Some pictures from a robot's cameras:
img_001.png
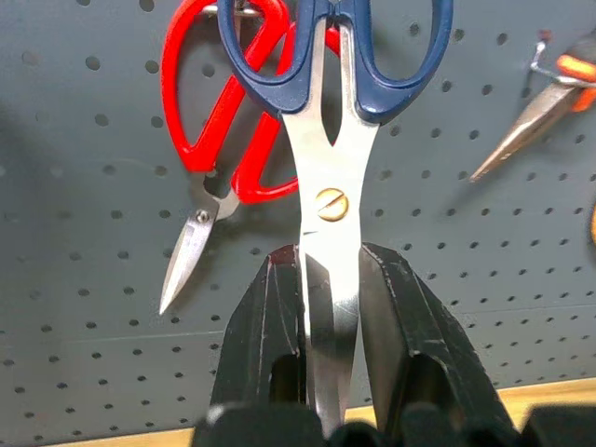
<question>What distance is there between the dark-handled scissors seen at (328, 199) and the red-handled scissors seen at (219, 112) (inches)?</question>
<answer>I'd say 3.3in.</answer>
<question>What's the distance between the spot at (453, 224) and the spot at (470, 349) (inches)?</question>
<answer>Close to 6.9in.</answer>
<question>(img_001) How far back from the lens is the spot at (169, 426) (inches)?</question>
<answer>Its depth is about 10.6in.</answer>
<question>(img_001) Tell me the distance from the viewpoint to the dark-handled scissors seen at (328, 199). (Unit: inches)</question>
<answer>3.9in from the camera.</answer>
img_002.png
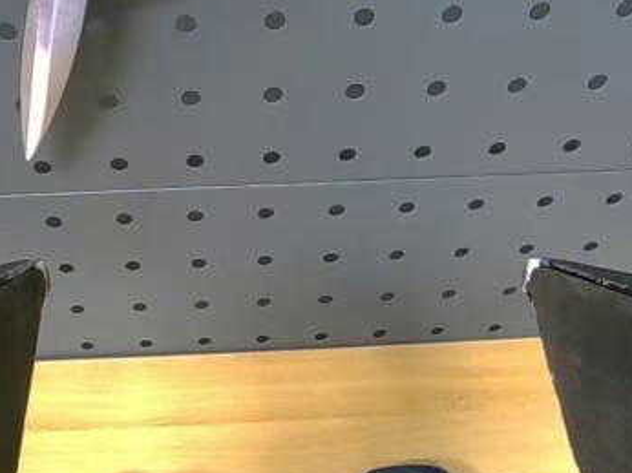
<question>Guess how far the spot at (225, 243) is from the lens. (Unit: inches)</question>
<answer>Roughly 10.9in from the viewpoint.</answer>
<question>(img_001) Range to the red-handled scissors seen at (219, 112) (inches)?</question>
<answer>6.2in or so.</answer>
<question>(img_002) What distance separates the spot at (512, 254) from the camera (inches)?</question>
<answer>Close to 11.7in.</answer>
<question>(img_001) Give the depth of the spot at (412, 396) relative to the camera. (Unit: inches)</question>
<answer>Close to 2.7in.</answer>
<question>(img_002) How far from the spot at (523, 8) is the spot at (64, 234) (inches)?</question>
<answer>~6.9in</answer>
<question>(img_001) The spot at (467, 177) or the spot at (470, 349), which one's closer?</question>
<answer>That would be the spot at (470, 349).</answer>
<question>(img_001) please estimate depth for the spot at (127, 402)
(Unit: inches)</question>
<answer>The spot at (127, 402) sits about 9.8in away.</answer>
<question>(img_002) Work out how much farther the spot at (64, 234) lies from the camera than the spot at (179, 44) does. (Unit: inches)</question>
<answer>Around 2.2in deeper.</answer>
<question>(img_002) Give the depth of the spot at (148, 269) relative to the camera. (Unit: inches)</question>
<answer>11.2in, roughly.</answer>
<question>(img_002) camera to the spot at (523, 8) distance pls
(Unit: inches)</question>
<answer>I'd say 8.4in.</answer>
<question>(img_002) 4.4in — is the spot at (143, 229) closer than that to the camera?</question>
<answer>no</answer>
